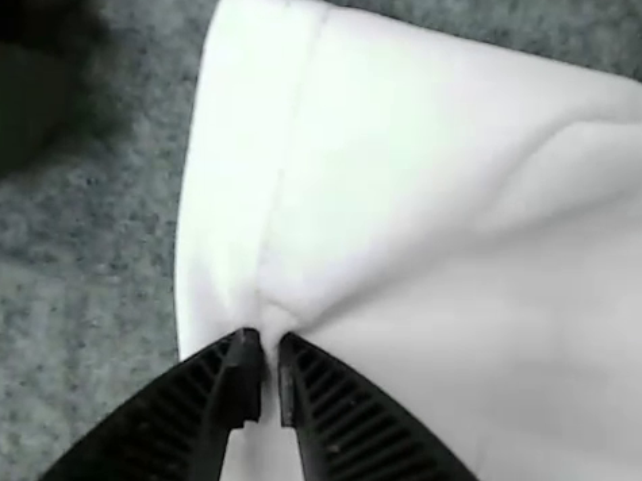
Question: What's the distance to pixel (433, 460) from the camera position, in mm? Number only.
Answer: 90

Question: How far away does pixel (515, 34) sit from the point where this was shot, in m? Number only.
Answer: 0.116

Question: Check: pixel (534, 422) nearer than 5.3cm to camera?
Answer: Nope

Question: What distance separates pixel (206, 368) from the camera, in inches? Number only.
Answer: 4.3

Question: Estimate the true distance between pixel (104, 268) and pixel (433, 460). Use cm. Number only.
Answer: 7.1

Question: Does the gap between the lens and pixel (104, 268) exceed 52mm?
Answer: Yep

